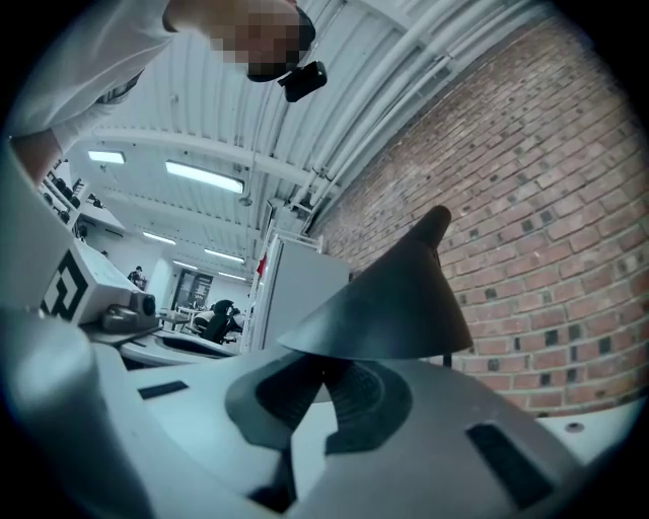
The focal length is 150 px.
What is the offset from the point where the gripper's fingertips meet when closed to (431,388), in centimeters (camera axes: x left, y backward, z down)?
(-5.5, 5.7, 0.5)

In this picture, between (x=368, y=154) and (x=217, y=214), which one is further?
(x=217, y=214)

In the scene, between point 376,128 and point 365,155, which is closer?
point 376,128

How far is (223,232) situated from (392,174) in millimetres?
3829

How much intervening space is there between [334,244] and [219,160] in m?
2.06

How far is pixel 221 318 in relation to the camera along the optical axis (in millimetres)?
1214

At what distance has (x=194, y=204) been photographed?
2570 millimetres

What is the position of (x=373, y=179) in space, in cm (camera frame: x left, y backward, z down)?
(-42.0, -122.2, -69.8)

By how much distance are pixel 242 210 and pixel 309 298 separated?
274.0cm

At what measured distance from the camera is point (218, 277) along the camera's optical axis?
413.7cm

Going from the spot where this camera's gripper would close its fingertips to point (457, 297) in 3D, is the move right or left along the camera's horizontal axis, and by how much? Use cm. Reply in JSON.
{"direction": "right", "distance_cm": 50.1}

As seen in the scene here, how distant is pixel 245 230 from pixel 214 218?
786 millimetres

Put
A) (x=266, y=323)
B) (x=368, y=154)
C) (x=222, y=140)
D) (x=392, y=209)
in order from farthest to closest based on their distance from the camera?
1. (x=222, y=140)
2. (x=368, y=154)
3. (x=392, y=209)
4. (x=266, y=323)

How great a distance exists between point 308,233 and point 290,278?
1930 mm

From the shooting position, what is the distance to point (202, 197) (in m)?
2.40

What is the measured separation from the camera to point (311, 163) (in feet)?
6.00

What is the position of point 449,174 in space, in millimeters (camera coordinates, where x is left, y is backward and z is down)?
(-611, -578, -419)

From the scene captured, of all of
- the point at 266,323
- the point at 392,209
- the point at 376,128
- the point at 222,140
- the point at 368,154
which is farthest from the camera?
the point at 222,140

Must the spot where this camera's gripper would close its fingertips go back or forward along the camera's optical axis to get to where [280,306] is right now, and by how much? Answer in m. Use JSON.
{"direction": "forward", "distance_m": 0.672}

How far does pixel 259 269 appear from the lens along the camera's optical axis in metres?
1.02

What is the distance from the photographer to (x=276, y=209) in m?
2.31

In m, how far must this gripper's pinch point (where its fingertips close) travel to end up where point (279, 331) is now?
0.74

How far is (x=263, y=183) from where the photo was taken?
2.17 m

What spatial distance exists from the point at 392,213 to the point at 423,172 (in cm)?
30.7

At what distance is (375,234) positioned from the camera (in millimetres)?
1017

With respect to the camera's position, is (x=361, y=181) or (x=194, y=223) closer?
(x=361, y=181)

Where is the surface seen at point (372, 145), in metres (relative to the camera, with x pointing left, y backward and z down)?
(-0.449, -1.233, -1.089)
